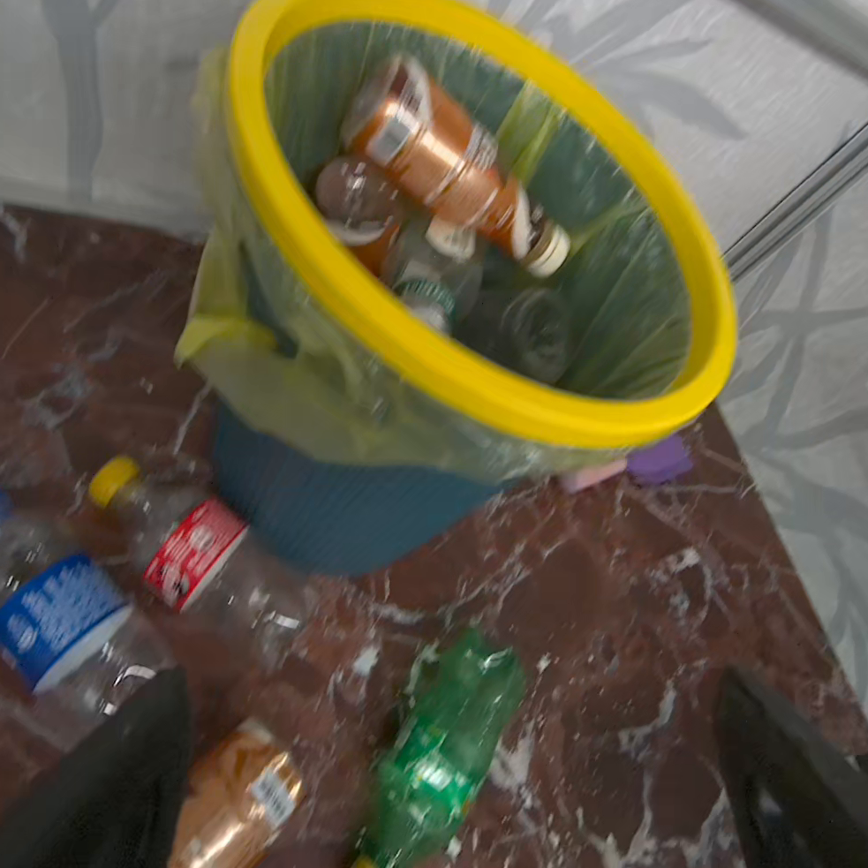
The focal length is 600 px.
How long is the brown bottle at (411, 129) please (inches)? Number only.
6
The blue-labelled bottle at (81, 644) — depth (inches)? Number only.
12
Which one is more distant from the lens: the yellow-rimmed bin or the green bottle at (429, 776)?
green bottle
